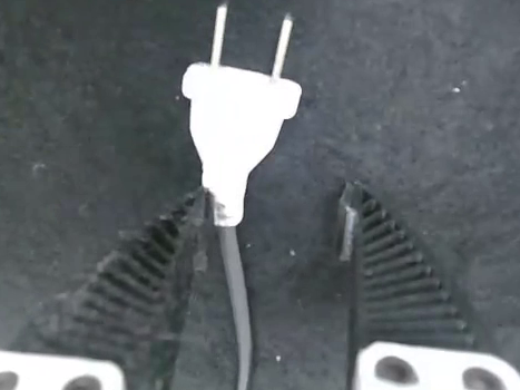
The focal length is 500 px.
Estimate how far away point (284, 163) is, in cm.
12.1
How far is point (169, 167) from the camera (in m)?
0.12
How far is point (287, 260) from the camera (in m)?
0.13
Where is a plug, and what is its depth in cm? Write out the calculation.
Location: (241, 107)
Endpoints: (183, 85), (279, 133)
Apparent size = √((279 − 183)² + (133 − 85)²) = 107 px
Real size ≈ 2.4 cm
Distance from the camera = focal length × real size / apparent size = 500 × 2.4 / 107 = 11.2 cm
